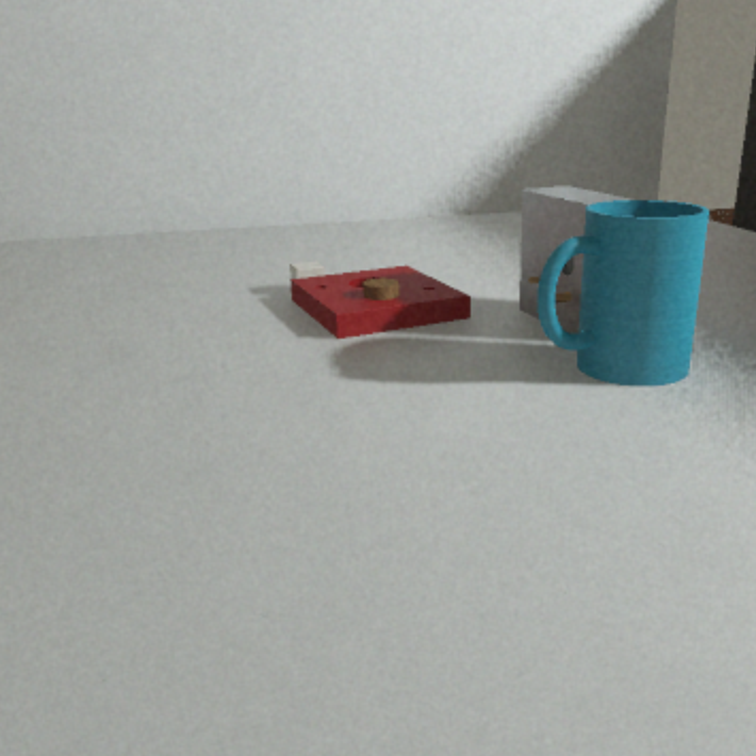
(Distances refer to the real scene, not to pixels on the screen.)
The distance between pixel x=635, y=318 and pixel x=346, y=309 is 0.21 metres.
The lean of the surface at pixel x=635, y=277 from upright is 0 degrees.
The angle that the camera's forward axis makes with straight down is 69 degrees.
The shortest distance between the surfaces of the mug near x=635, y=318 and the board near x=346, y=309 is 0.11 metres.
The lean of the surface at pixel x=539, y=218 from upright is 0 degrees.
